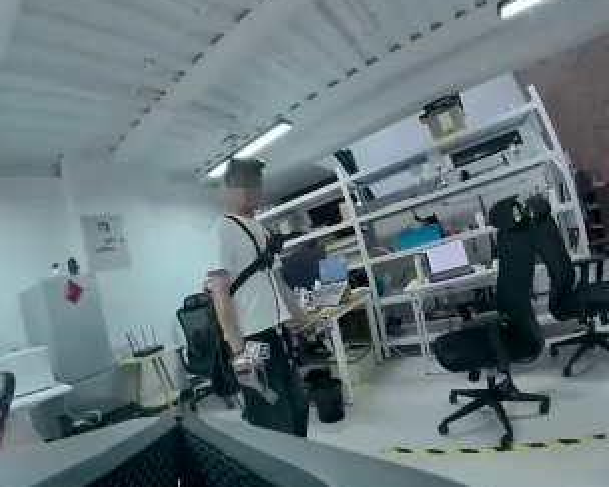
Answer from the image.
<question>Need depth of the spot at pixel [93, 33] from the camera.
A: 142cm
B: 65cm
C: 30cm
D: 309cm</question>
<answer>A</answer>
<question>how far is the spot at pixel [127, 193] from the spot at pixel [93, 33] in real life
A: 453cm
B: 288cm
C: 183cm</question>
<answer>C</answer>
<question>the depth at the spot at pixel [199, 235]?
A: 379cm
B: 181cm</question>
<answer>A</answer>
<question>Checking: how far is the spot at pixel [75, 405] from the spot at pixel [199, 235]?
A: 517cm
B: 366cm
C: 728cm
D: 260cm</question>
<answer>D</answer>
